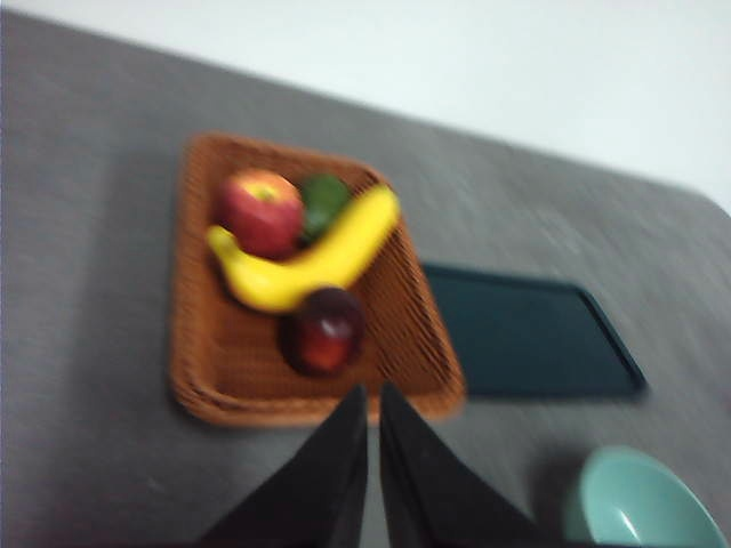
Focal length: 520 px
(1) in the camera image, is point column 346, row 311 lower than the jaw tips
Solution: No
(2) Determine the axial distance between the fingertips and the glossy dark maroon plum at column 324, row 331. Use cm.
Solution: 21.1 cm
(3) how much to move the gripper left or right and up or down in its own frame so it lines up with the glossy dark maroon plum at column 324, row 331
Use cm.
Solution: Left by 3.4 cm, down by 8.9 cm
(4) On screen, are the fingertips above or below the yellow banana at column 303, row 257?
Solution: Below
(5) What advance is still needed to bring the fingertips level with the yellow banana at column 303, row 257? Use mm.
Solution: 290 mm
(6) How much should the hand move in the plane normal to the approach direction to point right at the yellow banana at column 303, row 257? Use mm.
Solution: Left by 58 mm, down by 62 mm
